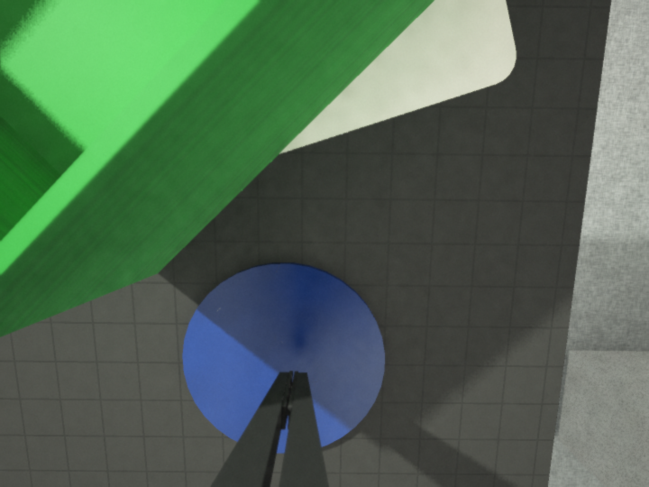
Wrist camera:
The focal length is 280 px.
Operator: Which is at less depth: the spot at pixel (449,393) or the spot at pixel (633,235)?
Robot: spot at pixel (449,393)
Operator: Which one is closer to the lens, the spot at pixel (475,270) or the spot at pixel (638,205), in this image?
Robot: spot at pixel (475,270)
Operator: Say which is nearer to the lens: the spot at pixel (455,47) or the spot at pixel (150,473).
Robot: spot at pixel (455,47)
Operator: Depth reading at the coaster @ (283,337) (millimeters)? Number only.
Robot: 139
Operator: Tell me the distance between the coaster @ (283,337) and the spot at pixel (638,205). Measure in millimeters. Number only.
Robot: 1462
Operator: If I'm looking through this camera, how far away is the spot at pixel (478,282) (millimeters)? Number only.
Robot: 140
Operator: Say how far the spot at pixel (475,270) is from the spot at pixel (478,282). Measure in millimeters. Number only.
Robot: 7
